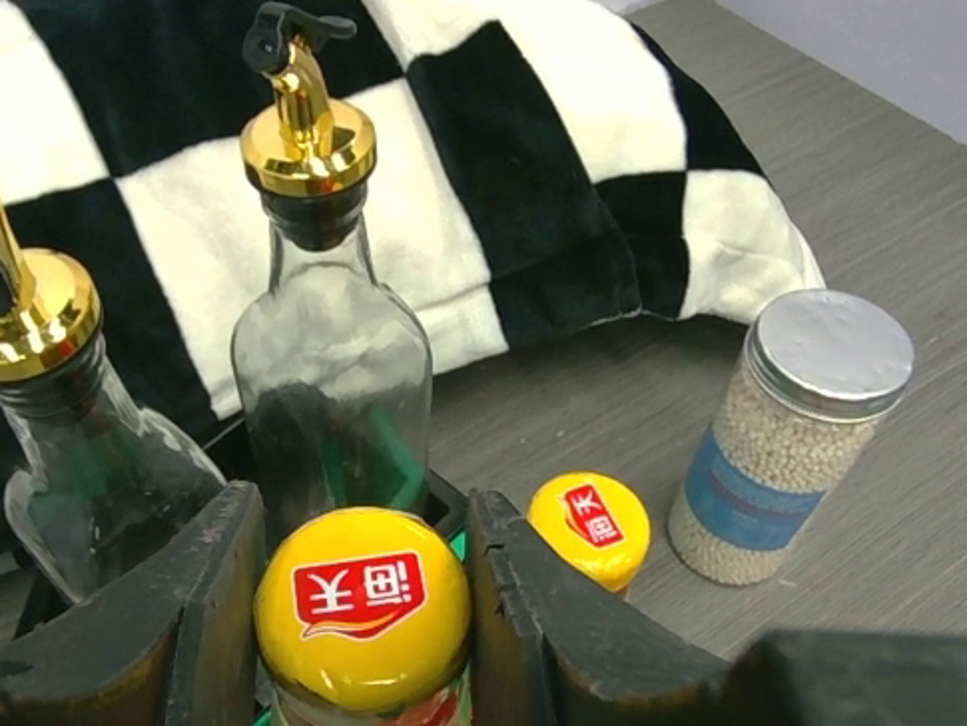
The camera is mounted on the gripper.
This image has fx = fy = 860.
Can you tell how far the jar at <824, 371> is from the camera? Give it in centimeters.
31.3 cm.
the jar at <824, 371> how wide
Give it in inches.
The jar at <824, 371>: about 2.1 in.
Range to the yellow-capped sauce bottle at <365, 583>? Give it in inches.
4.9 in from the camera.
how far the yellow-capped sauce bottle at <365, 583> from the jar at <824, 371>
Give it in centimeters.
Best guess: 25.4 cm.
